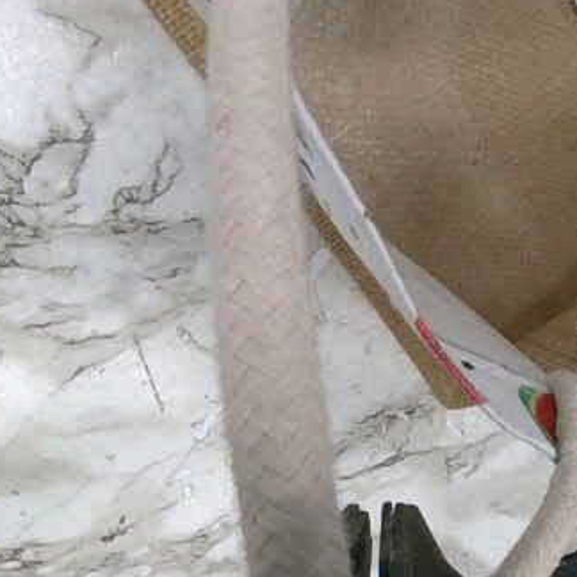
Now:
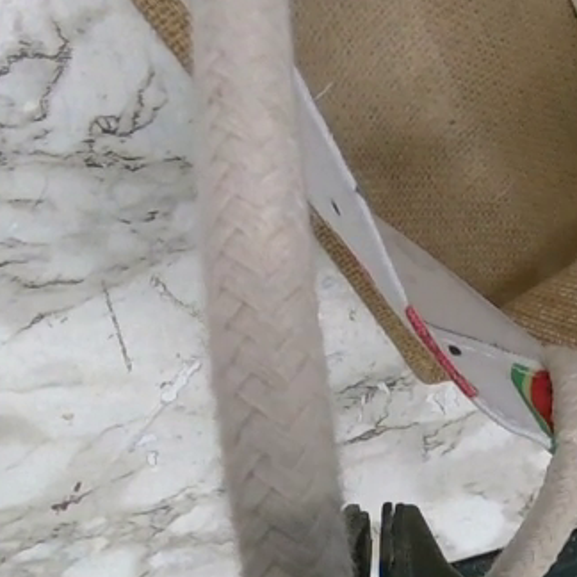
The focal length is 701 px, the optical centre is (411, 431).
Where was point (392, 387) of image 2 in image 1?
[412, 414]
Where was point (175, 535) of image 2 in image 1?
[213, 561]
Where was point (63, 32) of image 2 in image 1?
[86, 118]
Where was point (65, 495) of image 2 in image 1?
[111, 528]
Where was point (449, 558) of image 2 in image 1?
[479, 575]
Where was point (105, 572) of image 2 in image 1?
out of view
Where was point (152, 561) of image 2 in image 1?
out of view
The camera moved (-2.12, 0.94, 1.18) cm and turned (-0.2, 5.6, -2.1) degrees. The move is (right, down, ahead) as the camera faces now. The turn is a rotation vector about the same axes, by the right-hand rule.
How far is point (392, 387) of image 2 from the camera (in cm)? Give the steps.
Same point in image 1: (412, 414)
Lens distortion: small
Without the rotation = (412, 414) rotated by (0.2, -5.6, 2.1) degrees = (344, 410)
Shift in x = 344 − 392 = -48 px
Pixels from centre = 344 − 411 = -67 px
Depth = (focal length × move right − pixels from centre × move ahead) ÷ shift = (701 × (-2.12) − (-67) × 1.18) ÷ (-48) = (-1486.12 − (-79.06)) ÷ (-48) = -1407.06 ÷ (-48) = 29.3 cm
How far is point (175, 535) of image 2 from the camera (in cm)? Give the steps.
Same point in image 1: (213, 561)
Lens distortion: small
Without the rotation = (213, 561) rotated by (0.2, -5.6, 2.1) degrees = (132, 554)
Shift in x = 132 − 175 = -43 px
Pixels from centre = 132 − 411 = -279 px
Depth = (focal length × move right − pixels from centre × move ahead) ÷ shift = (701 × (-2.12) − (-279) × 1.18) ÷ (-43) = (-1486.12 − (-329.22)) ÷ (-43) = -1156.9 ÷ (-43) = 26.9 cm
